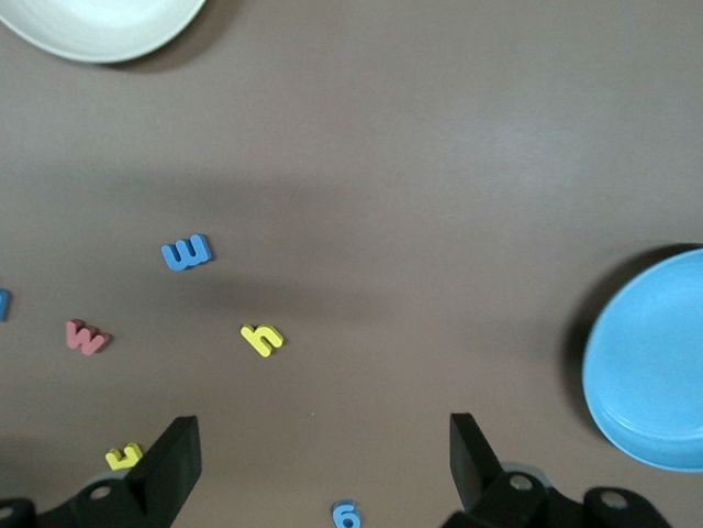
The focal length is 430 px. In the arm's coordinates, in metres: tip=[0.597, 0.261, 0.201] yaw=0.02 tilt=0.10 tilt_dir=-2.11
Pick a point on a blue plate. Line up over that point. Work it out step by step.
Blue plate: pixel (643, 362)
Spot straight below the gripper: (352, 286)
Offset right in the picture ~ 0.252 m
Offset up in the picture ~ -0.066 m
Picture right, in the arm's axes = (cos(yaw), sin(yaw)) = (cos(0.02), sin(0.02)) = (1.000, 0.020)
Picture up, in the arm's axes = (-sin(yaw), cos(yaw)) = (-0.020, 1.000)
Move = offset right * picture right + offset up * picture up = 0.252 * (1.000, 0.020) + (-0.066) * (-0.020, 1.000) = (0.253, -0.061) m
Goal = tip + move = (0.597, 0.261) + (0.253, -0.061) = (0.850, 0.200) m
Distance to move = sqrt(0.253**2 + (-0.061)**2) = 0.260 m
Already lined up (within 0.02 m)? 0.260 >= 0.02, so no
